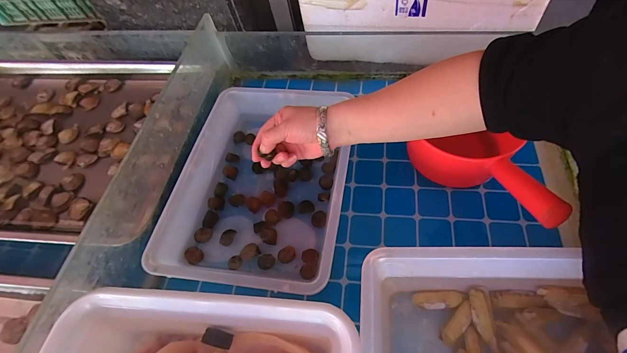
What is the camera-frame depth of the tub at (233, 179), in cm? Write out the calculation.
Edges: (146, 244), (335, 243)
Physical size across the view: about 30.6 cm
Size in pixels = sqrt((335 - 146)^2 + (244 - 243)^2) = 189 px
Focal length: about 310 px
Distance from the camera = focal length * physical size / size in pixels = 310 * 30.6 / 189 = 50.2 cm
